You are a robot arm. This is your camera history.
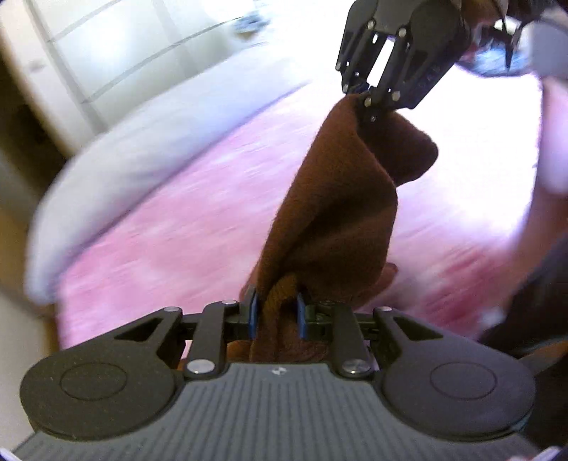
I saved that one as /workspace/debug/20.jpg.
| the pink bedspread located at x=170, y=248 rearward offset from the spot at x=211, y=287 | 4 inches |
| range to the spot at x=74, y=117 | 49 inches |
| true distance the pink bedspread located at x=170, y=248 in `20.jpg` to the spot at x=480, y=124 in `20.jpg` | 34 inches |
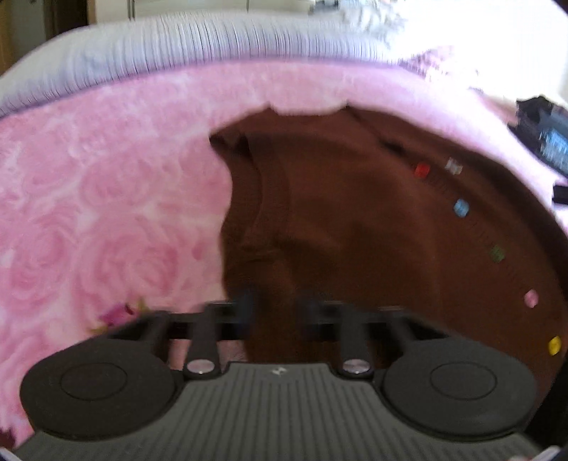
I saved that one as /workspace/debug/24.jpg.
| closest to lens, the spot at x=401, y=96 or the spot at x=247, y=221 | the spot at x=247, y=221 |
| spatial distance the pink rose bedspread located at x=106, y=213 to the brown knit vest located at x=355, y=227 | 8 inches |
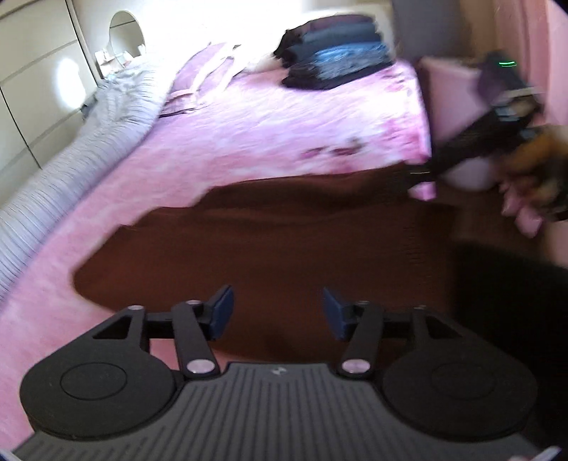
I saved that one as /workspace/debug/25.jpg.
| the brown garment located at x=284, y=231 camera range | 12 inches |
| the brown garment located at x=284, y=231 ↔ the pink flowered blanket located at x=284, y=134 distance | 11 inches |
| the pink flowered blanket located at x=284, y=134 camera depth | 20 inches |
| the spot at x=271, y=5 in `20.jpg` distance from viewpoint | 55 inches |
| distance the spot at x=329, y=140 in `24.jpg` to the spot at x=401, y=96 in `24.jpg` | 17 inches |
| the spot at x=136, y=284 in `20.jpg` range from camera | 20 inches |
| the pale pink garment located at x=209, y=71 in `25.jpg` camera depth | 36 inches |
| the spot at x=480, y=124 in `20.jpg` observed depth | 21 inches |
